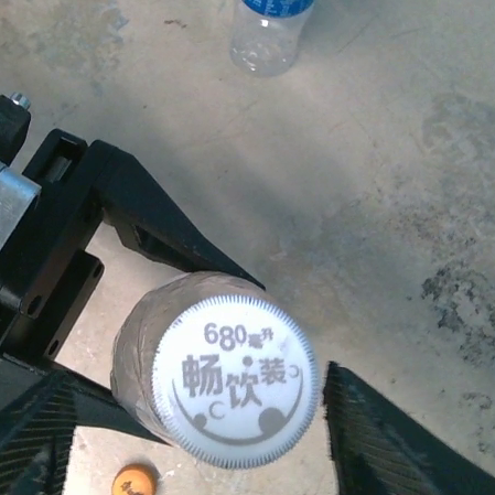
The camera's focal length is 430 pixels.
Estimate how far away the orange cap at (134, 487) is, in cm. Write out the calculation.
True size ~ 3.1 cm
Edges: (111, 487), (155, 487)
Size in the image = 155 - 111 = 44 px
Distance from the camera = focal length * true size / size in the image = 430 * 3.1 / 44 = 30.3 cm
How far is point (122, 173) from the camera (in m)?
0.165
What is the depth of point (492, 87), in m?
0.388
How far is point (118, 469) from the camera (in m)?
0.309
